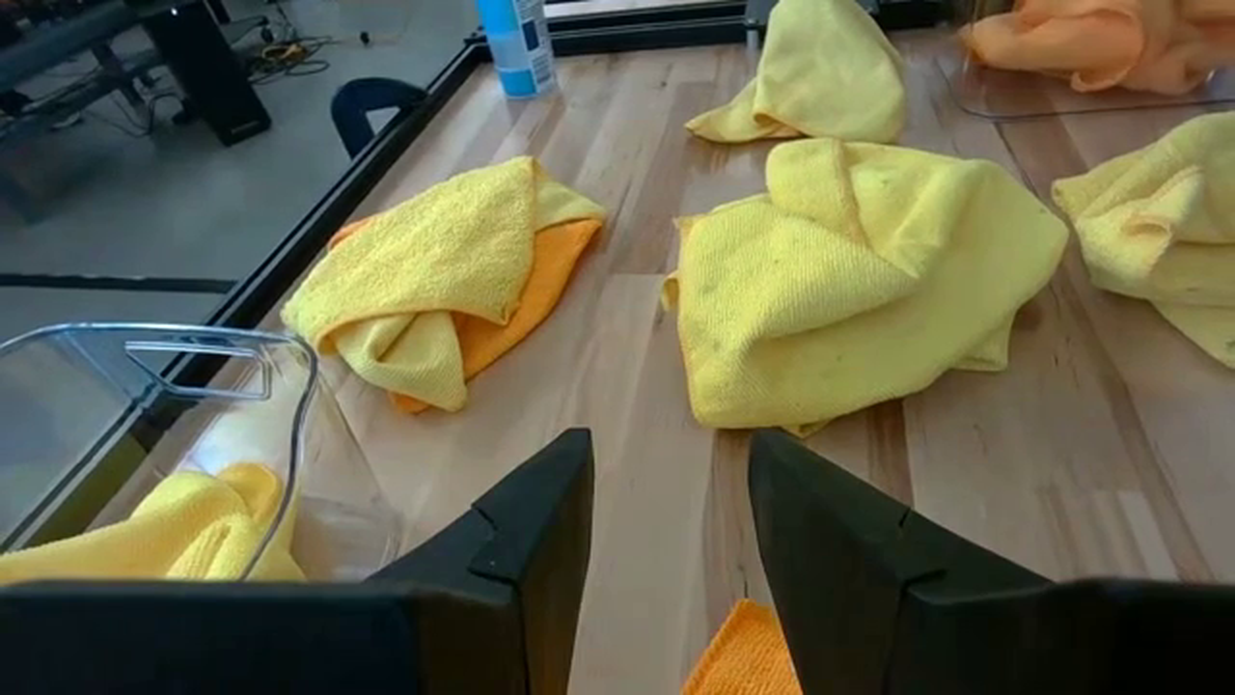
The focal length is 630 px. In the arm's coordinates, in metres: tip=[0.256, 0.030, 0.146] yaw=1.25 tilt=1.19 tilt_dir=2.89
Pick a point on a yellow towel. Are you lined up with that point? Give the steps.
Yellow towel: pixel (851, 286)
Where the gripper would land if lowered straight down: below the picture
Gap right in the picture ≈ 0.074 m
Gap up in the picture ≈ 0.145 m
Picture right, in the arm's axes = (cos(yaw), sin(yaw)) = (cos(1.25), sin(1.25)) = (0.315, 0.949)
Picture up, in the arm's axes = (-sin(yaw), cos(yaw)) = (-0.949, 0.315)
Move = gap right · picture right + gap up · picture up = 0.074 · (0.315, 0.949) + 0.145 · (-0.949, 0.315) = (-0.114, 0.116) m
New position = tip + move = (0.256, 0.030) + (-0.114, 0.116) = (0.142, 0.146) m
Length of the move = √((-0.114)² + 0.116²) = 0.163 m
Lined up (within 0.02 m)? 0.163 ≥ 0.02, so no
